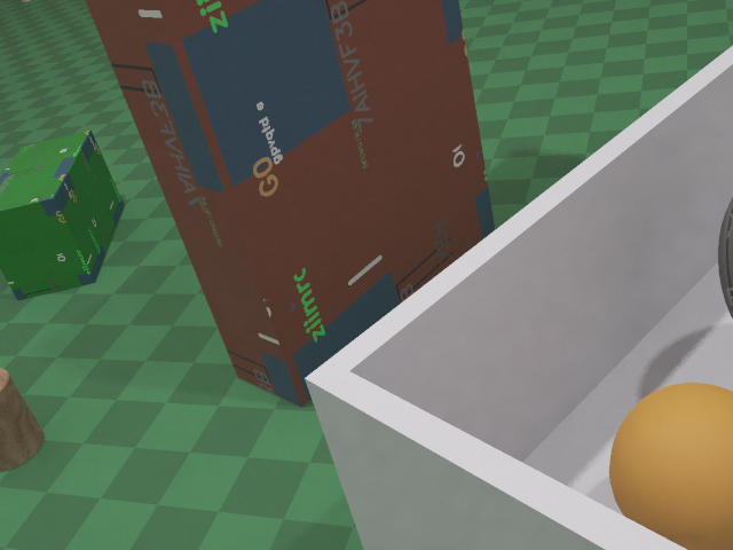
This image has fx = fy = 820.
(1) What distance is the box at x=56, y=215 from the camera at, in m? Reply in plain English.
Solution: Estimated at 0.606 m.
(2) What distance is point x=467, y=20 from the camera at, in m? Reply in plain English.
Solution: Estimated at 0.971 m.
(3) What distance is point x=661, y=18 from the camera at, in m? Reply in plain English.
Solution: Estimated at 0.836 m.
(4) What distance is point x=527, y=283 from the camera at, in m? Reply in plain English.
Solution: Estimated at 0.353 m.
(5) What distance is point x=447, y=236 from the camera at, in m? Reply in plain English.
Solution: Estimated at 0.533 m.
